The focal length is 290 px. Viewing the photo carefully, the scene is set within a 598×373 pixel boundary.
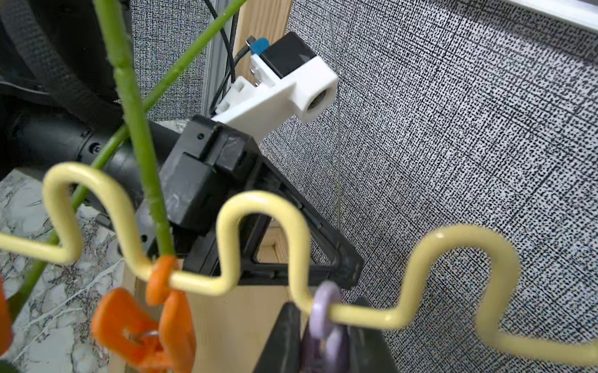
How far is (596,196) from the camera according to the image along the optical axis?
0.725 ft

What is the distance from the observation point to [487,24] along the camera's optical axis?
0.267 m

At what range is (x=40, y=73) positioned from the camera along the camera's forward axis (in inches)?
4.54

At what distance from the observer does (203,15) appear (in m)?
0.698

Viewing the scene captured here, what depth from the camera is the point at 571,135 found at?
22.8 cm

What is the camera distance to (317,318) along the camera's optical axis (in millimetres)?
81

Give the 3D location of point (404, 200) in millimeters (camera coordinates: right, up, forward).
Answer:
(146, -17, 387)

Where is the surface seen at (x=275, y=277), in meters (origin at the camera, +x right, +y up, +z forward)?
(-0.011, -0.042, 0.152)

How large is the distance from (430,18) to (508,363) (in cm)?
36.6

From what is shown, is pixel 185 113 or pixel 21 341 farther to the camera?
pixel 185 113

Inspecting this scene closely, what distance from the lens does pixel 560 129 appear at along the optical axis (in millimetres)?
233

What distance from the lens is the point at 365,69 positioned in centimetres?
40.9

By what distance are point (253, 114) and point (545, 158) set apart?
26.9 cm

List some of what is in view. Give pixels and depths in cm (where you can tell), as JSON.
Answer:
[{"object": "clothes hanger", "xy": [469, 238]}, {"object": "purple clip", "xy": [322, 370], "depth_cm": 8.8}]

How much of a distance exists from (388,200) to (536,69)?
8.92 inches

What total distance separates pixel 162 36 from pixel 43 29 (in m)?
0.674

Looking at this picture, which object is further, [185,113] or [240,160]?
[185,113]

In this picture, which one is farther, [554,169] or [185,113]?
[185,113]
